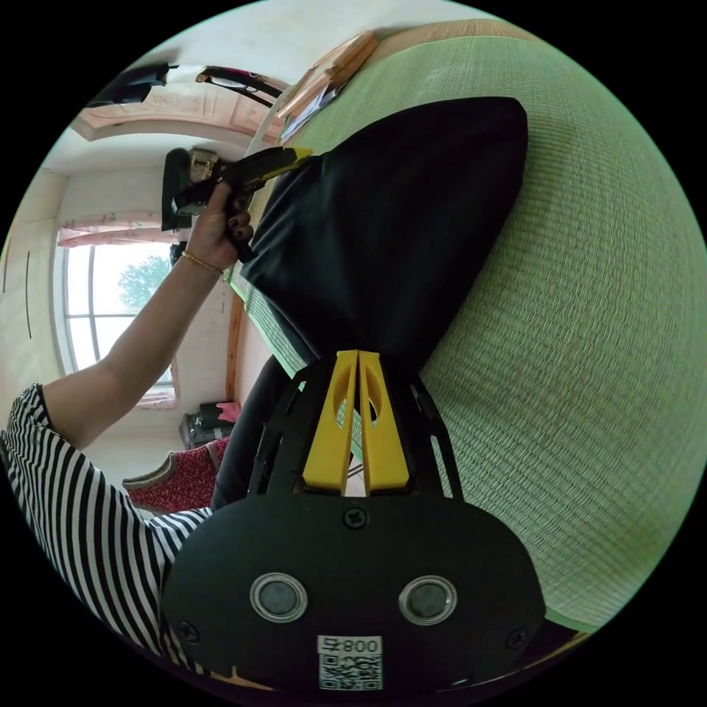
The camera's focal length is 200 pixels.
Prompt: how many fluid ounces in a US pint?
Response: 16 fluid ounces

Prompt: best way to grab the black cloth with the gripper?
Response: Pinch a loose edge or fold gently between the jaws and lift slowly so it doesn't slip or bunch up.

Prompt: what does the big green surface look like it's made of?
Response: Woven straw or a similar fiber

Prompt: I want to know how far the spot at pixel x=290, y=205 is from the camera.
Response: 0.323 m.

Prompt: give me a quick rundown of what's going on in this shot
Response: A person in a striped top is using hand-held grippers with yellow jaws to handle a piece of black fabric over a green woven surface. Behind them is a light-walled room with a bright window and pinkish curtains.

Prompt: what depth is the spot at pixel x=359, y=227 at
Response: 0.222 m.

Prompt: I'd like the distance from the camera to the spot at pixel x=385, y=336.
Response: 0.214 m.

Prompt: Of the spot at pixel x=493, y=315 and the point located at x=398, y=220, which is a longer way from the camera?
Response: The point located at x=398, y=220.

